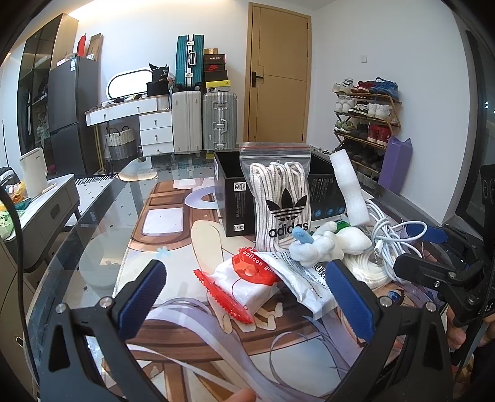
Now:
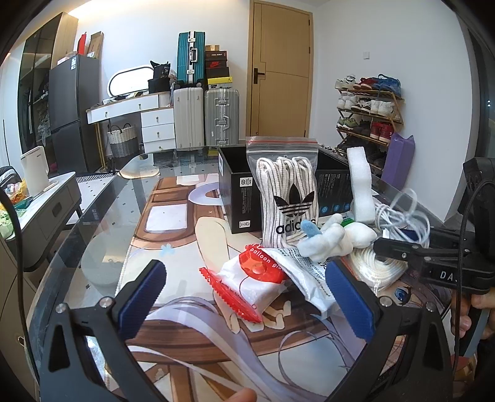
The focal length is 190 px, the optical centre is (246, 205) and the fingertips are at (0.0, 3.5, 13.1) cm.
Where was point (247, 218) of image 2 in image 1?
[241, 222]
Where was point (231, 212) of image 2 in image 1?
[225, 216]
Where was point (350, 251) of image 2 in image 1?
[340, 257]
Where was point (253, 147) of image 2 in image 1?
[246, 153]
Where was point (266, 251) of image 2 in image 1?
[258, 254]
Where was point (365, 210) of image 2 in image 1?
[358, 215]
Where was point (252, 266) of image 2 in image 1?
[244, 269]
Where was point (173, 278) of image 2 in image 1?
[168, 280]
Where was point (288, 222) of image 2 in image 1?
[281, 226]
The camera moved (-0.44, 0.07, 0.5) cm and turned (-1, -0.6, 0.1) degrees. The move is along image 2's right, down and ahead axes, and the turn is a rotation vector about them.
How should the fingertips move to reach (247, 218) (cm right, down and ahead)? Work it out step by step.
Same point in image 1: (241, 222)
Lens distortion: small
Corrected for the turn = (241, 222) rotated by (1, 0.6, -0.1) degrees = (243, 219)
Parallax in x = 243 - 247 = -4 px, too small to triangulate
Depth by eye ≈ 19.7 cm
Right of the camera = (x - centre x) * depth / focal length = (247 - 246) * 19.7 / 190 = 0.1 cm
Down from the camera = (y - centre y) * depth / focal length = (218 - 205) * 19.7 / 190 = 1.3 cm
From the fingertips = (right, down, depth) - fingertips = (0.1, 1.3, 19.7) - (0.0, 3.5, 13.1) = (0.1, -2.2, 6.6) cm
Would closing now pinch that exact spot? no
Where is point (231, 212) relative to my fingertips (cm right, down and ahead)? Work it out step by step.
Same point in image 1: (225, 216)
Lens distortion: small
Corrected for the turn = (225, 216) rotated by (1, 0.6, -0.1) degrees = (227, 213)
Parallax in x = 227 - 231 = -4 px, too small to triangulate
Depth by eye ≈ 19.0 cm
Right of the camera = (x - centre x) * depth / focal length = (231 - 246) * 19.0 / 190 = -1.5 cm
Down from the camera = (y - centre y) * depth / focal length = (212 - 205) * 19.0 / 190 = 0.7 cm
From the fingertips = (right, down, depth) - fingertips = (-1.5, 0.7, 19.0) - (0.0, 3.5, 13.1) = (-1.5, -2.8, 5.9) cm
Would closing now pinch that exact spot? no
